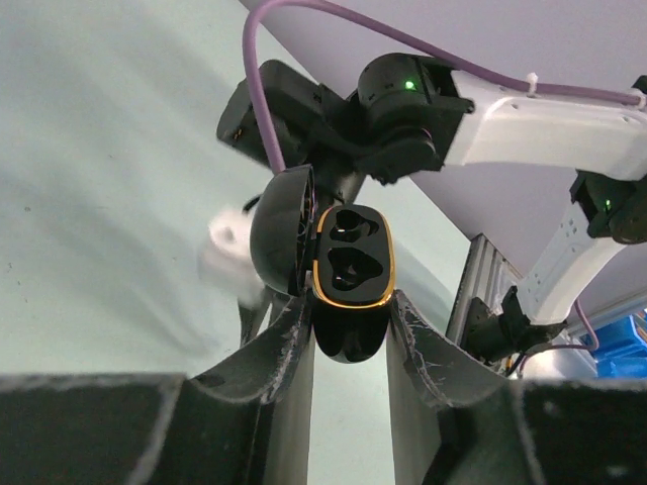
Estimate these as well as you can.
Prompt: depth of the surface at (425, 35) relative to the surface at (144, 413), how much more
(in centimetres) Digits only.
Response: 73.6

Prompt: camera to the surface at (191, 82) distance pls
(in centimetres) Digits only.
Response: 61.9

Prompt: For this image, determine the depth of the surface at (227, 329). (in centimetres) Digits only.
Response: 44.6

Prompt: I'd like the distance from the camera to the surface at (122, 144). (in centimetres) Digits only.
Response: 49.2

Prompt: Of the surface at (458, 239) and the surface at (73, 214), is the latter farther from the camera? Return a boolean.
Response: False

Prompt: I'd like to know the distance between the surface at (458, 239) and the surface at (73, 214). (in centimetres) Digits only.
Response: 66.1

